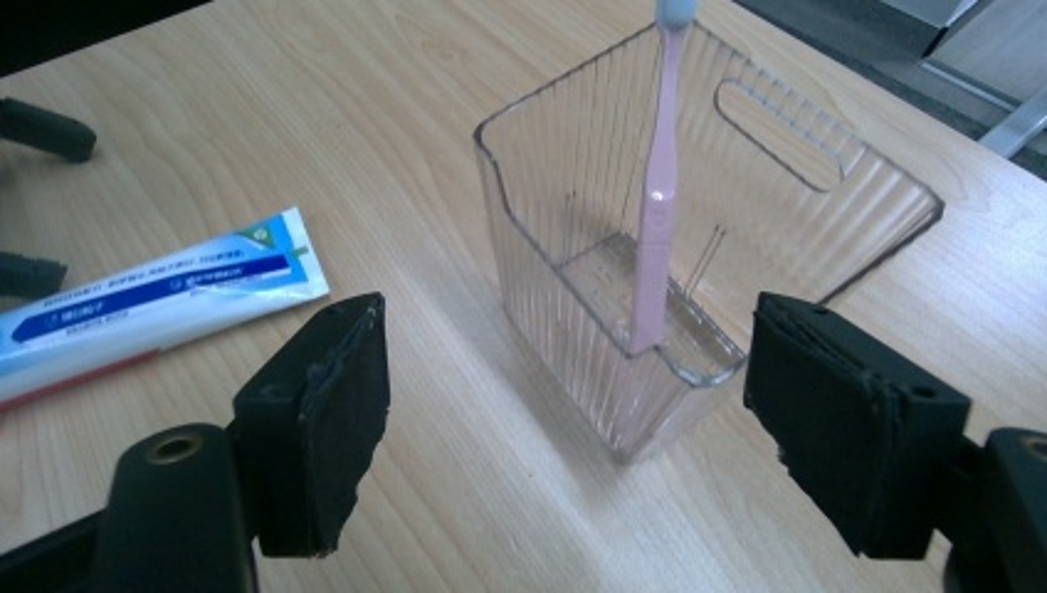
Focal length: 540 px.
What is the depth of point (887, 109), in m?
0.333
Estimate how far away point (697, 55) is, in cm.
19.0
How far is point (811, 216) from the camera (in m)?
0.183
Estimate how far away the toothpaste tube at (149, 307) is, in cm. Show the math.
True size ≈ 3.9 cm
Edges: (136, 268), (164, 348)
Apparent size = √((164 − 136)² + (348 − 268)²) = 85 px
Distance from the camera = focal length × true size ÷ apparent size = 540 × 3.9 ÷ 85 = 24.8 cm
